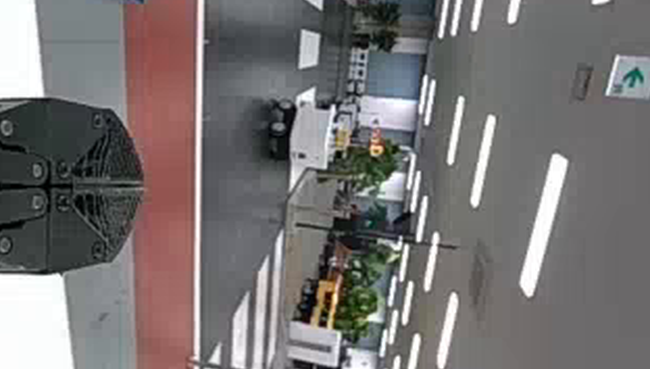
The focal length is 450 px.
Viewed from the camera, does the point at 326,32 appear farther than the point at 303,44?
Yes

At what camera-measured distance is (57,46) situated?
5.058ft

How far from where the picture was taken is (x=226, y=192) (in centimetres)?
377.7

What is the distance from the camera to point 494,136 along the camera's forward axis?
592.1 cm

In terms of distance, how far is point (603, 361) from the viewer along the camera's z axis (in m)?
2.85

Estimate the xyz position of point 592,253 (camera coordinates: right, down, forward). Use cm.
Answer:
(178.7, 46.2, 313.1)

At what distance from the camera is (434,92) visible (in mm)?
11766

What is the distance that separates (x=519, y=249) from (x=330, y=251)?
8969mm

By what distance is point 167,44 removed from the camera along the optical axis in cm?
240.1

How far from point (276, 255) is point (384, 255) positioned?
7.48 metres

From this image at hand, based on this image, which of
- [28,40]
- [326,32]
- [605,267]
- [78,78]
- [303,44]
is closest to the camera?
[28,40]

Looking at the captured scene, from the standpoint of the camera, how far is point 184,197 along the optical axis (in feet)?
9.52

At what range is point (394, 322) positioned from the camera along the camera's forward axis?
13.30 metres

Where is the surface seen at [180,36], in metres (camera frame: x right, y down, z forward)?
(-0.835, -0.852, 2.543)

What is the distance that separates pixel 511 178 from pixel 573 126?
1419mm

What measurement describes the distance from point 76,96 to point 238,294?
3232 mm

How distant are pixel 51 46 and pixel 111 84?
400 millimetres

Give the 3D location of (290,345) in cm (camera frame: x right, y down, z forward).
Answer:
(-59.0, 270.9, 757.6)

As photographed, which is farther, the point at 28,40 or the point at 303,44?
the point at 303,44

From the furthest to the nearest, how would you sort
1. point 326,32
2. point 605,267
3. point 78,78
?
point 326,32 > point 605,267 > point 78,78

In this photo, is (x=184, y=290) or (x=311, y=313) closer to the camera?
(x=184, y=290)

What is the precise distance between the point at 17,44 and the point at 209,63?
2780 mm

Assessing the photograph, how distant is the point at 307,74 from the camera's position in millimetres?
7172
